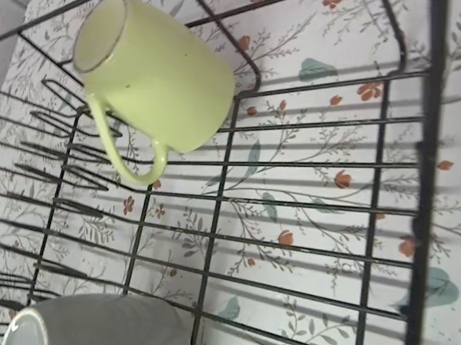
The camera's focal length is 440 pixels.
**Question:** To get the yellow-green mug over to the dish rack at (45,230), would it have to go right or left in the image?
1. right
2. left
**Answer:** 2. left

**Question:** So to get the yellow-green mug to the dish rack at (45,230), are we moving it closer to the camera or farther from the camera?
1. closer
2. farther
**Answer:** 2. farther

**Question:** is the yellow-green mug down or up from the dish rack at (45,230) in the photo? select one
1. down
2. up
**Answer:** 2. up

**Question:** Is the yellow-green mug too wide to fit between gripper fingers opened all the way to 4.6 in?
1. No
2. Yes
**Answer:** 1. No

